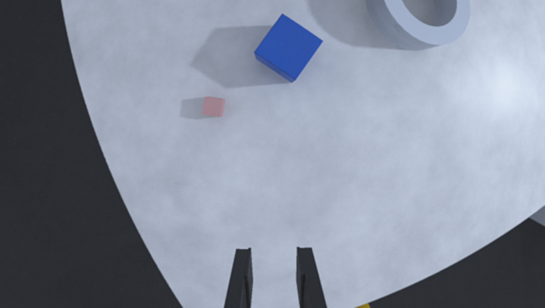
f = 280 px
To face the cube at (213, 107) head-on, the hand should translate 0.060 m left and 0.064 m up.
The fingertips would draw level with the cube at (213, 107) after a forward move of 0.176 m.
